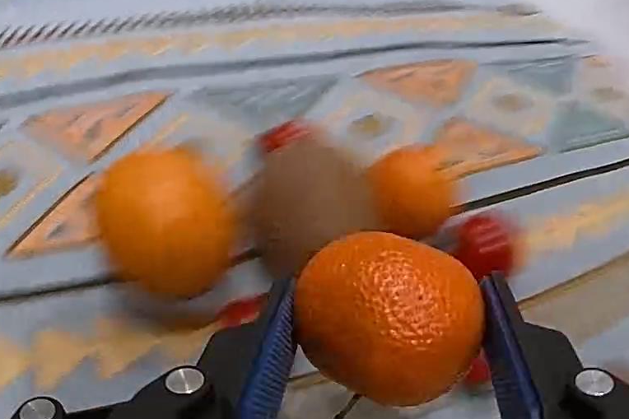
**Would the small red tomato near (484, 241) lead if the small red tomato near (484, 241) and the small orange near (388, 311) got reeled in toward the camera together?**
No.

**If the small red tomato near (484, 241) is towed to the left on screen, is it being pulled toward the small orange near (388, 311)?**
Yes.

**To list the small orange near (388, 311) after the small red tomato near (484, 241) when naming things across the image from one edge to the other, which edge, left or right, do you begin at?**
Right.

